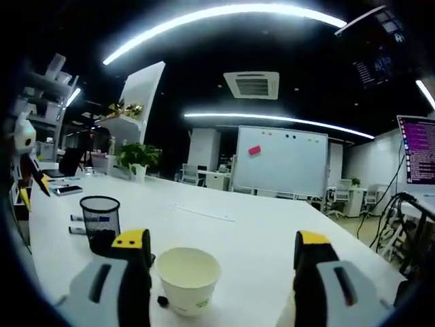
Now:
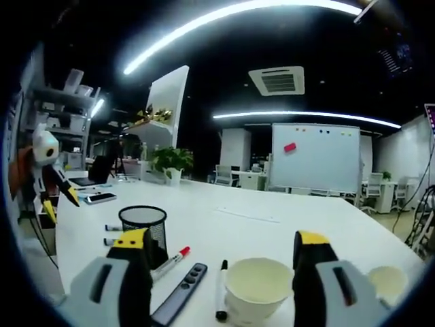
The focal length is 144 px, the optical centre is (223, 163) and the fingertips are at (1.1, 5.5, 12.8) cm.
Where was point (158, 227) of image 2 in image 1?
[111, 215]
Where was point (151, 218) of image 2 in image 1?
[106, 206]
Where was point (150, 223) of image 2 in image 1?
[105, 210]
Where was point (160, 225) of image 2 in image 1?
[113, 213]
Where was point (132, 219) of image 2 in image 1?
[90, 207]
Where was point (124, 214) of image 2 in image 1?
[84, 203]
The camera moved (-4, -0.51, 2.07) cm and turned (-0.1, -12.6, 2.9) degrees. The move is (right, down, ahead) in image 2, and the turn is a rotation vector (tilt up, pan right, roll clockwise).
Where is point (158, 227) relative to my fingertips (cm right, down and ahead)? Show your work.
Same point in image 1: (111, 215)
Lens distortion: too large to triangulate
Depth by eye ≈ 19.2 cm
Right of the camera ≈ -10.4 cm
Down from the camera ≈ 10.1 cm
Offset = (right, down, depth) − fingertips = (-10.4, 10.1, 19.2) − (1.1, 5.5, 12.8) = (-11.5, 4.6, 6.4) cm
Between the fingers? no
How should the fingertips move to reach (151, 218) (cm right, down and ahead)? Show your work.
Same point in image 1: (106, 206)
Lens distortion: too large to triangulate
Depth by eye ≈ 24.1 cm
Right of the camera ≈ -14.3 cm
Down from the camera ≈ 10.7 cm
Offset = (right, down, depth) − fingertips = (-14.3, 10.7, 24.1) − (1.1, 5.5, 12.8) = (-15.4, 5.2, 11.3) cm
Between the fingers? no
